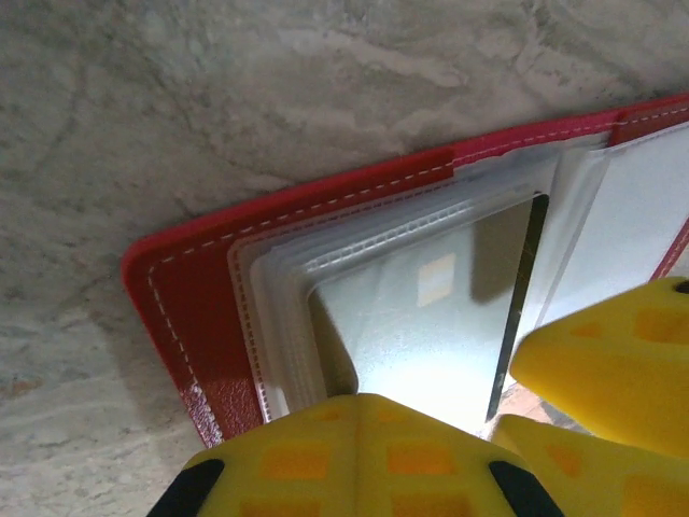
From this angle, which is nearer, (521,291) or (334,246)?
(334,246)

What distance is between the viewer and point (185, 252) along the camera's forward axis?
0.209ft

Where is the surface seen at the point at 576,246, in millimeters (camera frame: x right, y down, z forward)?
(62, -4, 115)

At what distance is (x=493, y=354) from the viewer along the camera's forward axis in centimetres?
11.5

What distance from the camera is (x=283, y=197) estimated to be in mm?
67

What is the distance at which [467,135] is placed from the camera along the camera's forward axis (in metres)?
0.080

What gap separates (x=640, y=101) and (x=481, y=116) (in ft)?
0.168

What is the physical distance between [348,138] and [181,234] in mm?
30

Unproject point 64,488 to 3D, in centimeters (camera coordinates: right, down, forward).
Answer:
(-5.6, 4.5, 8.2)

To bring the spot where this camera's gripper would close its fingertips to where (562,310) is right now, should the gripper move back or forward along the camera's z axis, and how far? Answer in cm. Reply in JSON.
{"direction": "forward", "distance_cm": 3.7}

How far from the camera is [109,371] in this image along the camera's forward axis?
0.235 ft

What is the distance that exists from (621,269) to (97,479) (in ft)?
0.511

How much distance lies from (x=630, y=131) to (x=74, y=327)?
4.75 inches

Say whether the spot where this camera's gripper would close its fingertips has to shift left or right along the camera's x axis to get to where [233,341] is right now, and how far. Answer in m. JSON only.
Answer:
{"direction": "left", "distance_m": 0.023}

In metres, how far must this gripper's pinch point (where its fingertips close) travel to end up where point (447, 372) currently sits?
0.029

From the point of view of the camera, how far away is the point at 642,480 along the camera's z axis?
6.5cm

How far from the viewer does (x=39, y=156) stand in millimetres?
50

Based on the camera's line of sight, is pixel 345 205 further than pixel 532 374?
No

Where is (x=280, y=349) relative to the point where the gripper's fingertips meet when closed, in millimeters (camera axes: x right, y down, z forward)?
(-14, -18, -12)

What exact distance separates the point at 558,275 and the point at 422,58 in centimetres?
7.8

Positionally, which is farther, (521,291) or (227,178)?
(521,291)

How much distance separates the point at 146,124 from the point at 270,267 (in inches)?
1.09

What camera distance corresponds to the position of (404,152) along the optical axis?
0.076 m

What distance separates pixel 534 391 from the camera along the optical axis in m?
0.103

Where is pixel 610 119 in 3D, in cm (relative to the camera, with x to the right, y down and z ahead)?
(5.9, -3.1, 9.4)
